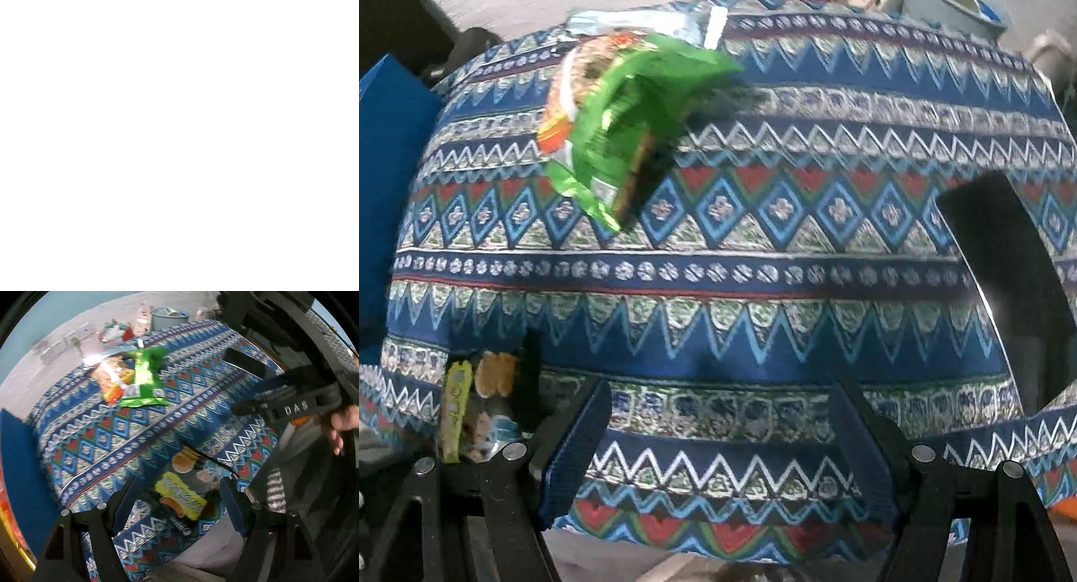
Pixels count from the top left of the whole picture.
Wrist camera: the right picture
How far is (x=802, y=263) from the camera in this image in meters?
0.191

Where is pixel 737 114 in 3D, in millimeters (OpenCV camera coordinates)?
(13, -121, 215)

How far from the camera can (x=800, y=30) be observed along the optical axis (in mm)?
206

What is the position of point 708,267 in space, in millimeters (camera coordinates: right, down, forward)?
(-5, -13, 196)

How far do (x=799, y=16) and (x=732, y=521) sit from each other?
1.126 ft

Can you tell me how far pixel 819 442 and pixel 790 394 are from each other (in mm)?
29

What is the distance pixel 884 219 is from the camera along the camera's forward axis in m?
0.190

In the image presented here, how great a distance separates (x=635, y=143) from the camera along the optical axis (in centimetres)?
18.0

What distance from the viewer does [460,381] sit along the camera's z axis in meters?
0.152

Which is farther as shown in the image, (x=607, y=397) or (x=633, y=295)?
(x=633, y=295)

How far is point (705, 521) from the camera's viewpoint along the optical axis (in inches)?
5.46

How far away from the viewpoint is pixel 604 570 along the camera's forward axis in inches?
10.23

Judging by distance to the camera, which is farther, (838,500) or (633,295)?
(633,295)

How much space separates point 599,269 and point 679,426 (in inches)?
4.12

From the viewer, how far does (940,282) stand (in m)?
0.176

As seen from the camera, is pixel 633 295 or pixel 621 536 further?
pixel 633 295

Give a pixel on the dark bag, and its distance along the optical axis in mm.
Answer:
(477, 392), 145 mm

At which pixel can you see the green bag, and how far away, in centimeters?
(623, 117), 16.8 centimeters

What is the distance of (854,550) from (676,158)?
253 millimetres
